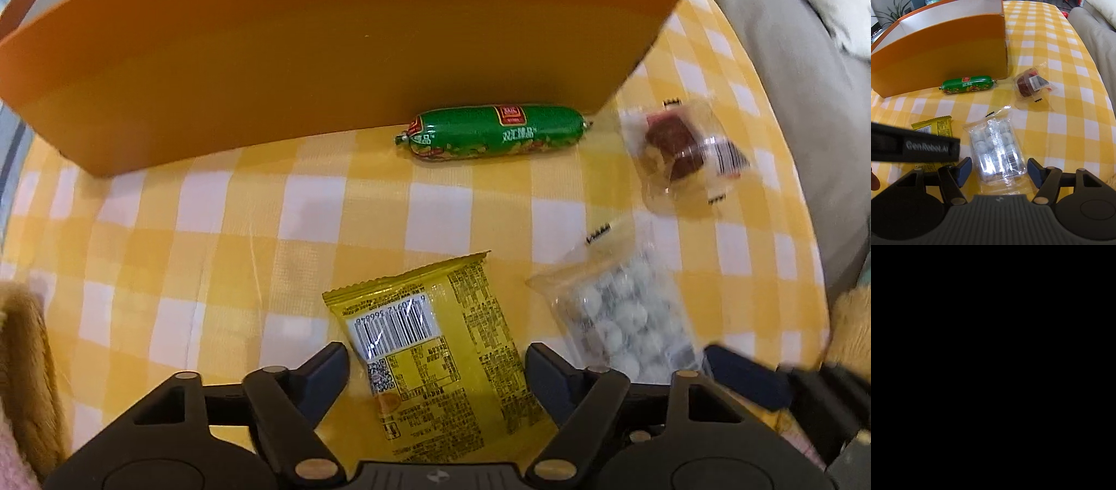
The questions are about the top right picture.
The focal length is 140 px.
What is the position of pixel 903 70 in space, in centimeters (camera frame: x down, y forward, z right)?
(-8.9, 19.4, -15.4)

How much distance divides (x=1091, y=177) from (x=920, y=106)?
0.252m

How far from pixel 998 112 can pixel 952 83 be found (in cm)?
8.7

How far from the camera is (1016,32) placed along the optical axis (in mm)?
304

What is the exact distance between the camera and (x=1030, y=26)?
316mm

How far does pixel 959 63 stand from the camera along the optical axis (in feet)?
0.637

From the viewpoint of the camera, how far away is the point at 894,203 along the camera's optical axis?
4.6cm

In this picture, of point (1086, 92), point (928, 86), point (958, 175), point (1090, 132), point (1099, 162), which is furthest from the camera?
point (928, 86)

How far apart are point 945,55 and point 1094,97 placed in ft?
0.805

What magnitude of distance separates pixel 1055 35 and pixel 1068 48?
63mm

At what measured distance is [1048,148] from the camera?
0.166m

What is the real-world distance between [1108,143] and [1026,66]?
7.42 inches

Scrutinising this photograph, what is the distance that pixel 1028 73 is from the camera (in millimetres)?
172

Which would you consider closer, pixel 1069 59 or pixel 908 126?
pixel 908 126

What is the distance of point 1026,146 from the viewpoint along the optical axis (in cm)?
17.1

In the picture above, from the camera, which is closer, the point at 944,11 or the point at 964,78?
the point at 964,78

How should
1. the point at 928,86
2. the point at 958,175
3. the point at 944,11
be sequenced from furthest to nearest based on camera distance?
the point at 944,11
the point at 928,86
the point at 958,175

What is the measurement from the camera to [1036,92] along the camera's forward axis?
0.168 m

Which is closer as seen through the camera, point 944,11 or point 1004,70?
point 1004,70

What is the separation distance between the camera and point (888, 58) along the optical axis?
16.4cm

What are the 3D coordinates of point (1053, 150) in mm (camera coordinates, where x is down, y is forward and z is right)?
(36, 164, 74)

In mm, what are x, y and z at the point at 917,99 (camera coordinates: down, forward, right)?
(-43, 233, -141)

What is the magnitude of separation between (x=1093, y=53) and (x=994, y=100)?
485 millimetres
